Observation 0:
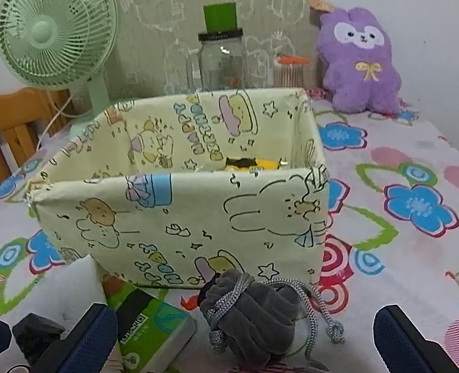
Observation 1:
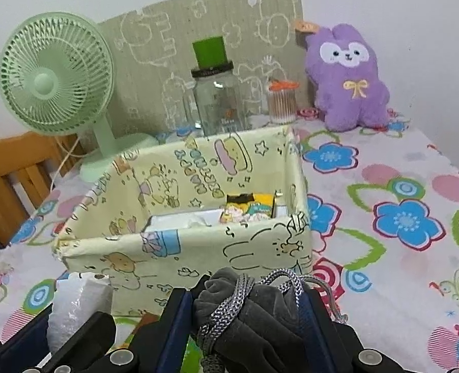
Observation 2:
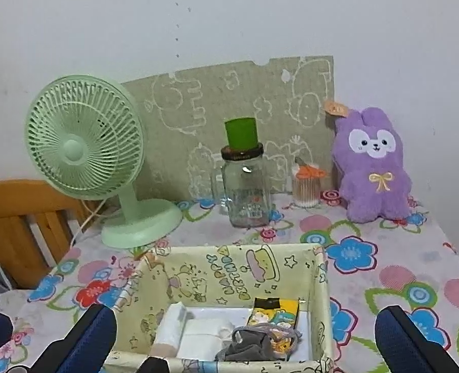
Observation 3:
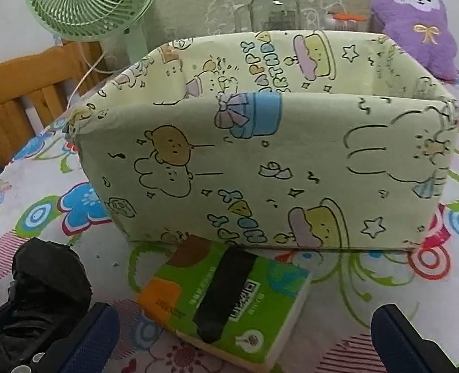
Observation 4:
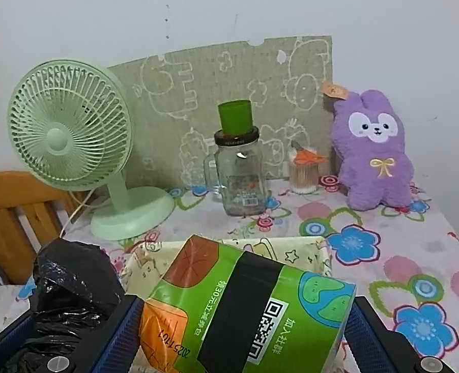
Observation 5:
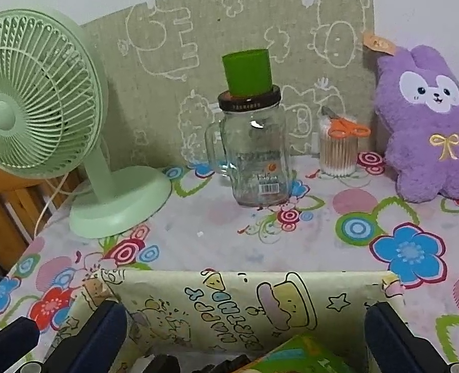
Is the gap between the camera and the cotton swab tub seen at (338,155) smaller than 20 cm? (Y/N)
N.

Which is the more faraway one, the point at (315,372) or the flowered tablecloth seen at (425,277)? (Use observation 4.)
The flowered tablecloth seen at (425,277).

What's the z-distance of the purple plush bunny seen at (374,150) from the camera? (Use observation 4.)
47.6 cm.

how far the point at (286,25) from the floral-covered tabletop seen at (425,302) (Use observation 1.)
55.1 cm.

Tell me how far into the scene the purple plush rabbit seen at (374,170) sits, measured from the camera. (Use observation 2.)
50.0 cm.

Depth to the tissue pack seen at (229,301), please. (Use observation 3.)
13.7 cm.

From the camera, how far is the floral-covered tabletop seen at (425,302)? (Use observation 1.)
20.8 cm.

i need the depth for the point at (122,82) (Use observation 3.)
19.8 cm.

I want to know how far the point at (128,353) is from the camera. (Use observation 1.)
7.5 cm.

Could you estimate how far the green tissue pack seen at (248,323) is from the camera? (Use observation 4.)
9.7 cm.

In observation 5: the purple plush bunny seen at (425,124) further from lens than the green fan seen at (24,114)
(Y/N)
Y.

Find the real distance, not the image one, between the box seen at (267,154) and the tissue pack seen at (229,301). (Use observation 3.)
7.0 cm.

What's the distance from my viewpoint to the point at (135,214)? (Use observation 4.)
56.0 cm.

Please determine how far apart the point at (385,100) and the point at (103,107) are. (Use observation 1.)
48.3 cm.

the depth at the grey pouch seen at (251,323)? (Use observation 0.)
16.1 cm.

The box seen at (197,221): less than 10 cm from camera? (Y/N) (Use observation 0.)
N.

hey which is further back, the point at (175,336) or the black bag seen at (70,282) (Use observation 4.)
The black bag seen at (70,282).

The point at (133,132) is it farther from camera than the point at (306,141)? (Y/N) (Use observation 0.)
Y.

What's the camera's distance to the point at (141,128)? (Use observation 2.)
46.0 cm.

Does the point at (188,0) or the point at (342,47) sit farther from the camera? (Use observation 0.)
The point at (188,0).

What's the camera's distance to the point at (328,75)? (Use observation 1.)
50.2 cm.

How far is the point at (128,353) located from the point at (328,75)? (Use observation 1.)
52.9 cm.

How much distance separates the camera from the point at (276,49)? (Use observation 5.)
42.6 cm.

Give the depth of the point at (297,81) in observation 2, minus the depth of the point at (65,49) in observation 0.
20.3 cm.

